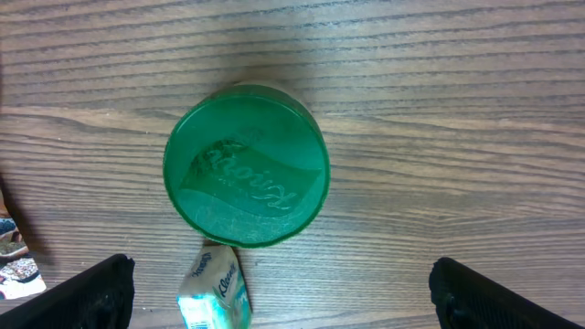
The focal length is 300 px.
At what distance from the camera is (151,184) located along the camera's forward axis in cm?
20.5

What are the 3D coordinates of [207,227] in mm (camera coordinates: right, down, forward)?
(-34, 26, 121)

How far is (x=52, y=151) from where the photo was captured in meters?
0.20

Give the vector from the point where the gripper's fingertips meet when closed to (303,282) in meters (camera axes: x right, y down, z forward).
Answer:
(0.012, 0.060, 0.140)

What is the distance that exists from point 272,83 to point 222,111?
3.35 inches

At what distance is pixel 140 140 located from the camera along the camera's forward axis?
0.20 metres

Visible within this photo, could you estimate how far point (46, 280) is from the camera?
0.23 meters

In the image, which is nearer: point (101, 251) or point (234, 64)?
point (234, 64)

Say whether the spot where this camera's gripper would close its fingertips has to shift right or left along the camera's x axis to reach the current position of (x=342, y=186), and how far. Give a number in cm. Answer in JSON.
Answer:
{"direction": "right", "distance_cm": 3.7}

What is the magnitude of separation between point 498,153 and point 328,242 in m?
0.13

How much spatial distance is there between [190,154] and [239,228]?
0.04m

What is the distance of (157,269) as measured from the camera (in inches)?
8.96

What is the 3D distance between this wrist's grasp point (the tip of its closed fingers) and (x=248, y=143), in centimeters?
4.8

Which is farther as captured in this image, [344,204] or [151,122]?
[344,204]

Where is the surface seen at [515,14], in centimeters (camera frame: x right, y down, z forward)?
(13.5, -8.9, 17.5)

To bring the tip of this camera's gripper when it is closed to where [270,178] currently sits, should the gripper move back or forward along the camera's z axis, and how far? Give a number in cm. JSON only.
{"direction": "forward", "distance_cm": 2.0}

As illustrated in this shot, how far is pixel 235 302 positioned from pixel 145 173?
10.9cm

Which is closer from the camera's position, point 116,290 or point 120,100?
point 116,290

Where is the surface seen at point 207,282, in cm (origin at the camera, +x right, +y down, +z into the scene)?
(-5.0, 7.3, 18.0)

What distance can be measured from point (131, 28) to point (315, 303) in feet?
0.77

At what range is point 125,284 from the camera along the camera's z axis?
9.0 centimetres

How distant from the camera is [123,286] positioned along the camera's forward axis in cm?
8.9

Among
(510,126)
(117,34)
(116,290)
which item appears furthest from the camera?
(510,126)

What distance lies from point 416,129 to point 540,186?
106mm

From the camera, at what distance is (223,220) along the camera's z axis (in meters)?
0.12

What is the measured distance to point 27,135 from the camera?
0.19 meters

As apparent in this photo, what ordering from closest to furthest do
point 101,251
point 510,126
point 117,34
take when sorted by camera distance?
point 117,34
point 510,126
point 101,251
